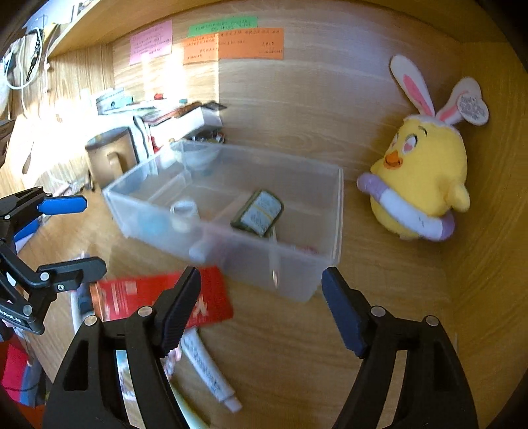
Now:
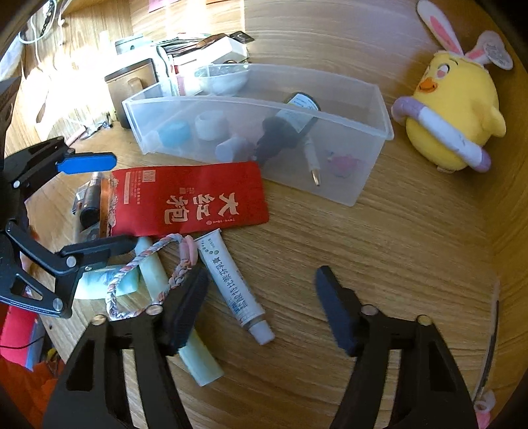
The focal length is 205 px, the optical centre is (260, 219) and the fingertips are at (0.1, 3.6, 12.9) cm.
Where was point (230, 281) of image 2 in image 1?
[208, 372]
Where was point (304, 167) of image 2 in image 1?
[266, 267]
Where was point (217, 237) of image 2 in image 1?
[195, 336]
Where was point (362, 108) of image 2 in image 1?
[324, 199]
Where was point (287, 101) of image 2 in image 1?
[252, 201]
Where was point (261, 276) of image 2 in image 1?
[231, 364]
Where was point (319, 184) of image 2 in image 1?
[277, 284]
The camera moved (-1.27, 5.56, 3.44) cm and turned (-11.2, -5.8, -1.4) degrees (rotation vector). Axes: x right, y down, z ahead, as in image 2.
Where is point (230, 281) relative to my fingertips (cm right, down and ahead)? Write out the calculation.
In image 1: (208, 372)
Lens distortion: too large to triangulate
Depth ~ 11.1 cm
Right of the camera ~ -1.7 cm
Down from the camera ~ 3.5 cm
From the fingertips = (right, down, depth) - fingertips = (-1.7, 3.5, 11.1) - (0.1, 3.6, 12.9) = (-1.8, -0.1, -1.8) cm
If I closed now, would that point be between the fingertips? yes
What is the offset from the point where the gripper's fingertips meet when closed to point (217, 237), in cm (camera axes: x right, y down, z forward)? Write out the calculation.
In image 1: (195, 336)
Lens distortion: too large to triangulate
Depth ~ 13.3 cm
Right of the camera = (x - centre x) * depth / focal length = (217 - 260) * 13.3 / 205 = -2.8 cm
Down from the camera = (y - centre y) * depth / focal length = (237 - 219) * 13.3 / 205 = 1.2 cm
From the fingertips = (right, down, depth) - fingertips = (-2.8, 1.2, 13.3) - (0.1, 3.6, 12.9) = (-2.9, -2.4, 0.4) cm
If I closed now, would that point be between the fingertips? no
